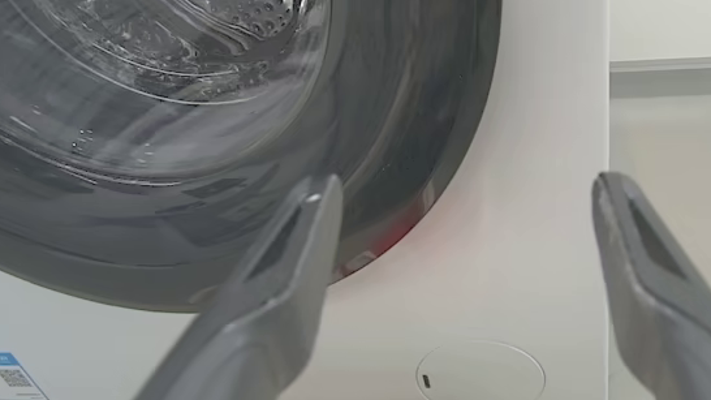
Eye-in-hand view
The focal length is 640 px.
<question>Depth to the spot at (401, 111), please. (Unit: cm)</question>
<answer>40.1 cm.</answer>
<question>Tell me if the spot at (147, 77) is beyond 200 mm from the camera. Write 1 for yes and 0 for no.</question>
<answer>1</answer>
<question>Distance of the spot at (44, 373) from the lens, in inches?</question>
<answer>26.1 in.</answer>
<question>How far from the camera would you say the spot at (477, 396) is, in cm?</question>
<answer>58.5 cm.</answer>
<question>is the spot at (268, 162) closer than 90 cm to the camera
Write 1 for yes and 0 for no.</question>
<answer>1</answer>
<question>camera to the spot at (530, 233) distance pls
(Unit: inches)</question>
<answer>18.3 in.</answer>
